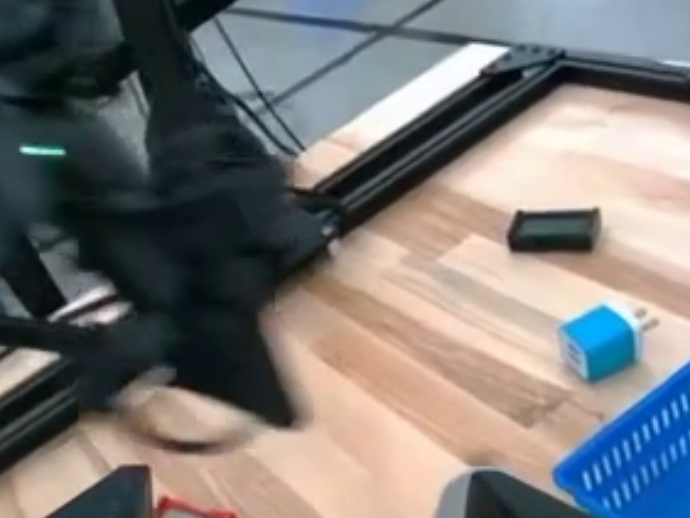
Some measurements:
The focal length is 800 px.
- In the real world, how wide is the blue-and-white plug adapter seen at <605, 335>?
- 4.0 cm
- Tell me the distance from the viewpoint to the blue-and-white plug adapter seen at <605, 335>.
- 49.0 cm
